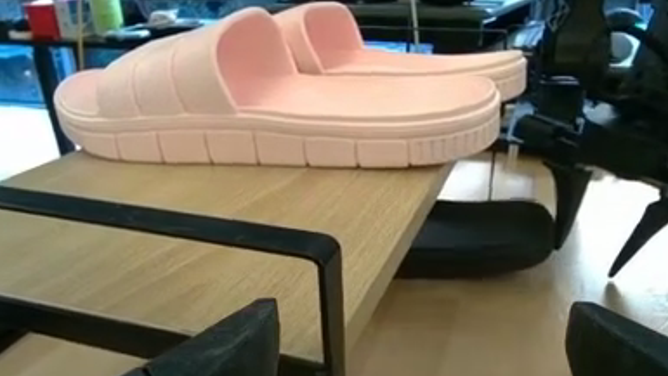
* **nearest pick (the surface at (170, 373), the surface at (505, 174)):** surface at (170, 373)
* **the surface at (556, 108) z-depth (cm):** 44.3
* **the surface at (660, 297) camera depth (cm):** 40.8
* **further back: the surface at (366, 300) or the surface at (181, 350):** surface at (366, 300)
* **the surface at (111, 335) depth value (cm):** 16.6
* **Euclidean the surface at (366, 300)–the surface at (556, 108) (cm):** 33.1
